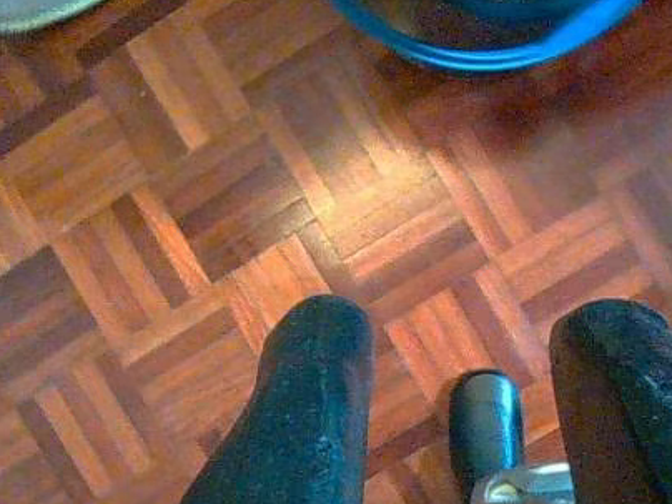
(1) Depth of the spot at pixel (456, 92) from the viewer?
Solution: The spot at pixel (456, 92) is at a depth of 64.7 cm.
(2) Depth of the spot at pixel (88, 87) from the viewer?
Solution: The spot at pixel (88, 87) is at a depth of 70.1 cm.
(3) Depth of the spot at pixel (597, 358) from the viewer?
Solution: The spot at pixel (597, 358) is at a depth of 8.2 cm.
